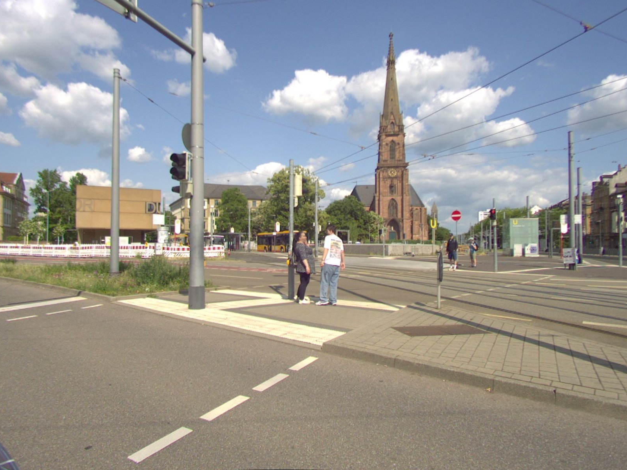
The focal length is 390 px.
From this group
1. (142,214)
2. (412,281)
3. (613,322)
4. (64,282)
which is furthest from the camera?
(142,214)

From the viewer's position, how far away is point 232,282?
1468cm

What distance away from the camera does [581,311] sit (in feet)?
27.8

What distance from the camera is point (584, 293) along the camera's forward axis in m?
11.7

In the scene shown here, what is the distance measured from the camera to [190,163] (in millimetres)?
7922

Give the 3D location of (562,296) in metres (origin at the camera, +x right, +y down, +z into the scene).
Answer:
(6.54, 1.57, 10.82)

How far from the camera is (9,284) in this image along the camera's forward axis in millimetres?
12511

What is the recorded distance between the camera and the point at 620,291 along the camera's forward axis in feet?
39.9

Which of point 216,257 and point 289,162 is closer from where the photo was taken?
point 289,162

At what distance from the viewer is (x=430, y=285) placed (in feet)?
45.0

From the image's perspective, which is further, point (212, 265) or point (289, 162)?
point (212, 265)

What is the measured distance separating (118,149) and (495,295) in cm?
1255

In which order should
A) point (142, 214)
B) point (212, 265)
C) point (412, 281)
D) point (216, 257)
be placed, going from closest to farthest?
point (412, 281)
point (212, 265)
point (216, 257)
point (142, 214)

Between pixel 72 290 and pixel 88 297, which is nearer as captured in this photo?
pixel 88 297

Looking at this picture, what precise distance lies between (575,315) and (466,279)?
8322mm

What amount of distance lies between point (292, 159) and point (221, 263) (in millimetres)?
18595

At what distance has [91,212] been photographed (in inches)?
1673

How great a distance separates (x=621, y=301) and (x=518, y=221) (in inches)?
1519

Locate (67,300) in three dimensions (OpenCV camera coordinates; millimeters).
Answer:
(-5976, 1556, 9066)

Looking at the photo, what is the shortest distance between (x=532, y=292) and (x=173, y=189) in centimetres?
1008

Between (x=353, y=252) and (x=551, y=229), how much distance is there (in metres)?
22.7

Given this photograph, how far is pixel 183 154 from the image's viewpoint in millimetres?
7700

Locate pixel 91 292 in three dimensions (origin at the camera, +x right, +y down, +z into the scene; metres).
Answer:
(-5.60, 1.41, 9.48)
